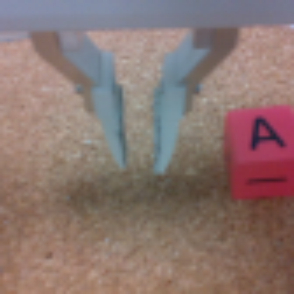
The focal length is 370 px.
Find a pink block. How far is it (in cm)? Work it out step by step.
Pixel: (260, 152)
Edges: (259, 110), (259, 194)
Apparent size = 194 - 110 = 84 px
Actual size ≈ 4.3 cm
Distance = focal length × actual size / apparent size = 370 × 4.3 / 84 = 18.9 cm
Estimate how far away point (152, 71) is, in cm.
27.2
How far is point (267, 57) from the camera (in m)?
0.266
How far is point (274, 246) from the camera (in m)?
0.182
